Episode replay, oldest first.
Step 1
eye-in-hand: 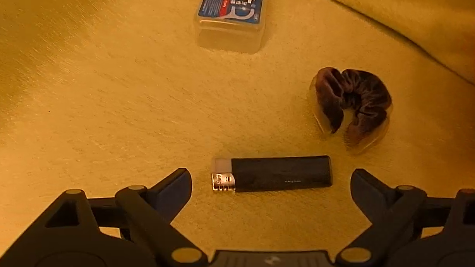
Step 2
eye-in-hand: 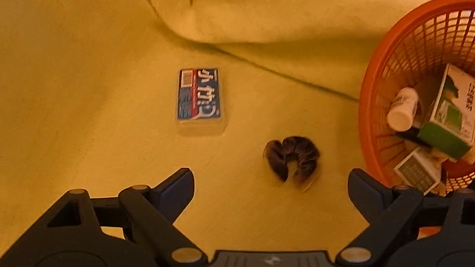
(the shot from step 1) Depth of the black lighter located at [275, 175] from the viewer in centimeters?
18.5cm.
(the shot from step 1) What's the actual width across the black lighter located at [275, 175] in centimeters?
2.2cm.
